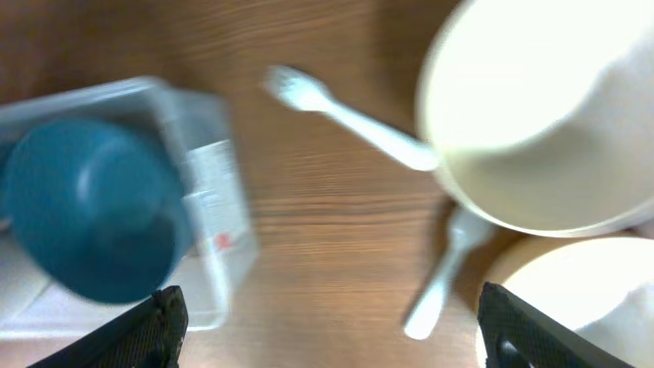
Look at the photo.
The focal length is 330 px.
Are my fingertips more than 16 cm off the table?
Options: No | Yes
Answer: Yes
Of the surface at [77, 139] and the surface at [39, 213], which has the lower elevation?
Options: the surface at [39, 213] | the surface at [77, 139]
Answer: the surface at [77, 139]
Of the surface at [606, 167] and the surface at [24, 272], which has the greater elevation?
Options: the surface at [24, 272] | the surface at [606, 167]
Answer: the surface at [24, 272]
